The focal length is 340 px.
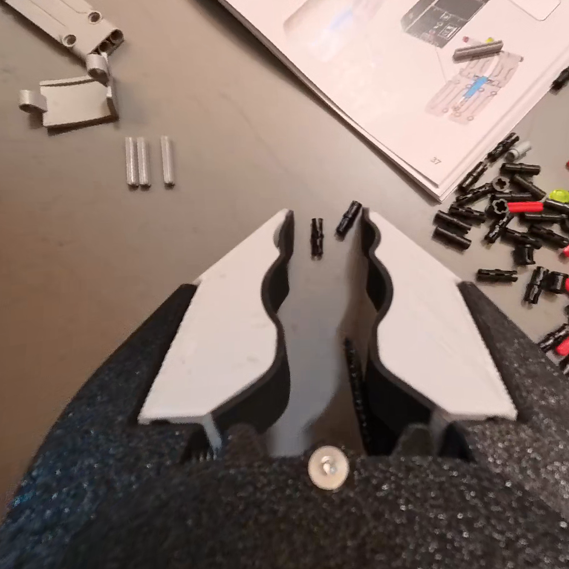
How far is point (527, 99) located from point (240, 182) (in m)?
0.142

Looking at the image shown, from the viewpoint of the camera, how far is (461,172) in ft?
0.460

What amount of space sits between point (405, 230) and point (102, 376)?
0.122 metres

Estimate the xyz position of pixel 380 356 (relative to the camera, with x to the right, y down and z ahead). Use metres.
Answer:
(0.021, 0.015, 0.073)

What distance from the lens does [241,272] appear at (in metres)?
0.101

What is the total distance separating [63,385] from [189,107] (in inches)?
5.28

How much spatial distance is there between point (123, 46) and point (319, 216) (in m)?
0.134

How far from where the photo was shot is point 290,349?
15.0cm

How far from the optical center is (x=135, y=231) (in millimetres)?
165

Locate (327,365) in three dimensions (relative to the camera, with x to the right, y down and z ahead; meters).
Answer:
(0.019, 0.033, 0.147)

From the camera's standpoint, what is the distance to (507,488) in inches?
1.91

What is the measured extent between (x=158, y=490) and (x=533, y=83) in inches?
7.97

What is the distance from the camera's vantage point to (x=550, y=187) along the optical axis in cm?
13.8

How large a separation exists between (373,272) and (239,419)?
56mm

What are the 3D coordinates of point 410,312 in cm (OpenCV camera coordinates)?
(3.1, 0.7, 8.2)

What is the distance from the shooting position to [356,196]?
151 mm

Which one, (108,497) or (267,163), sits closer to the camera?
(108,497)

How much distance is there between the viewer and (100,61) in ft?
0.497

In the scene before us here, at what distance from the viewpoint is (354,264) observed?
14.9cm

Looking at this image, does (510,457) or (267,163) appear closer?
(510,457)
